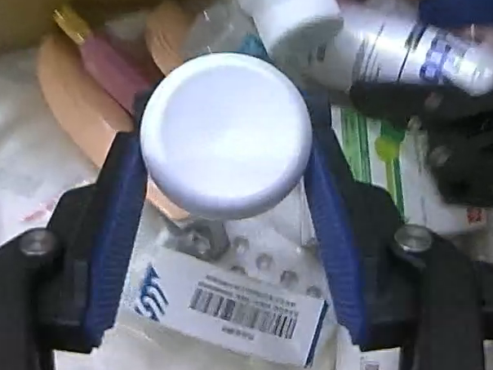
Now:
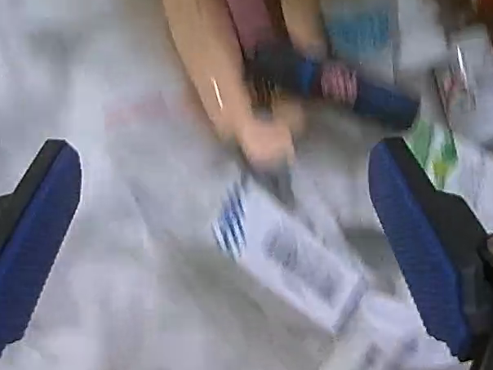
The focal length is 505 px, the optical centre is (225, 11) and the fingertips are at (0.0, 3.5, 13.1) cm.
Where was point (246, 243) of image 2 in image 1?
[172, 310]
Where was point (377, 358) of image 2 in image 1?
out of view
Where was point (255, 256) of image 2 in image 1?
[188, 319]
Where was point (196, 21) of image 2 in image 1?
[75, 106]
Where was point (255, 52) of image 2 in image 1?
[137, 111]
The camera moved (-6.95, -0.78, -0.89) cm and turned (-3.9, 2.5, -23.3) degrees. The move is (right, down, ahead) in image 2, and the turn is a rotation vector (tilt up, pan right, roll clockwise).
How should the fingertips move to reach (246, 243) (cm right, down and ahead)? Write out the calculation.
In image 1: (172, 310)
Lens distortion: too large to triangulate
Estimated depth ~ 16.7 cm
Right of the camera ~ 0.8 cm
Down from the camera ~ 8.3 cm
Offset = (right, down, depth) - fingertips = (0.8, 8.3, 16.7) - (0.0, 3.5, 13.1) = (0.8, 4.8, 3.6) cm
Between the fingers? no
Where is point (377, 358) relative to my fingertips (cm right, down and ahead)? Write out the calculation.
In image 1: out of view, so can't triangulate
Estimated depth ~ 17.1 cm
Right of the camera ~ 6.5 cm
Down from the camera ~ 14.8 cm
Offset = (right, down, depth) - fingertips = (6.5, 14.8, 17.1) - (0.0, 3.5, 13.1) = (6.5, 11.3, 4.0) cm
Between the fingers? no
